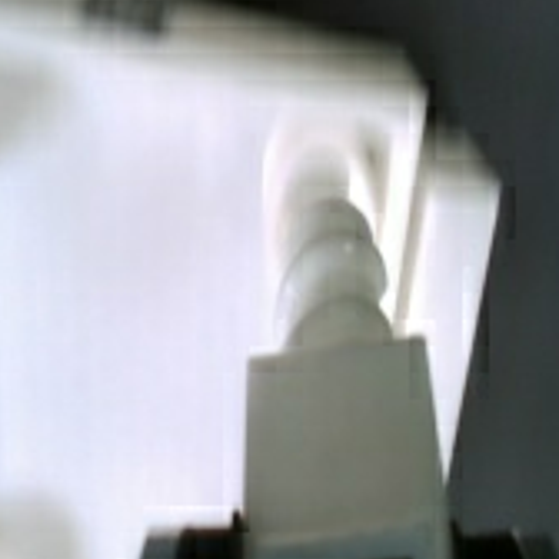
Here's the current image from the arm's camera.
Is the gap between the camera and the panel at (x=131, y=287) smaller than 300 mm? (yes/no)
yes
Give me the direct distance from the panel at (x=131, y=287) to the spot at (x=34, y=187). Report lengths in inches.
~1.4 in
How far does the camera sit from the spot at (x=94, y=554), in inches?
~8.5 in
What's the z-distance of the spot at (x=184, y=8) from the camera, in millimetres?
~169 mm
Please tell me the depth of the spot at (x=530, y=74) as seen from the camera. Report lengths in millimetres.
~180 mm
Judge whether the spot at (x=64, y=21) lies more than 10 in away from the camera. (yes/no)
no
